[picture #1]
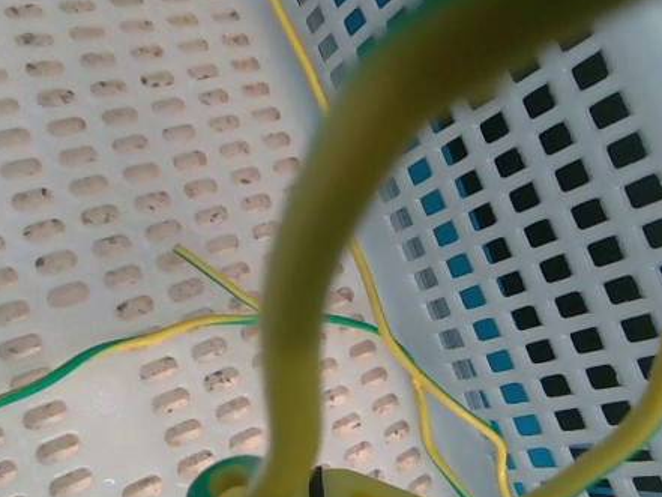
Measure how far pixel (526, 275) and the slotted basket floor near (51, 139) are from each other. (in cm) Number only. 13.6
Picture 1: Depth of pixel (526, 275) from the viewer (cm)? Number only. 15.5
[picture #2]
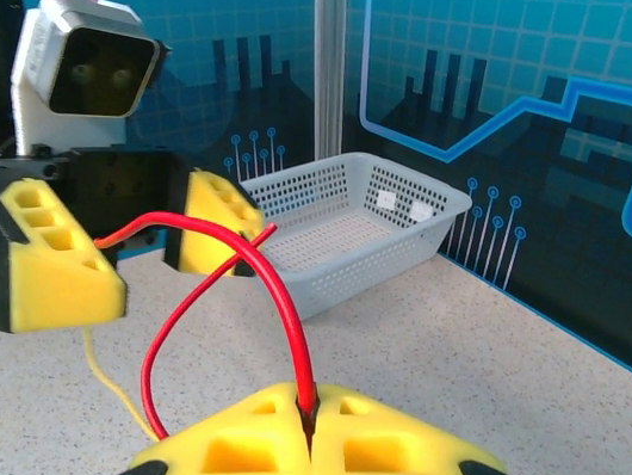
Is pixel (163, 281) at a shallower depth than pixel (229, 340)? No.
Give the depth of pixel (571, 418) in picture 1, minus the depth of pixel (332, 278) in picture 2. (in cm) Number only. -41.1
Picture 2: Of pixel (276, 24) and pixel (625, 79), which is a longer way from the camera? pixel (276, 24)
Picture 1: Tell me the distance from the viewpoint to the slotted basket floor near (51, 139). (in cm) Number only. 16.4
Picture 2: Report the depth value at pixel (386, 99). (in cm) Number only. 79.4
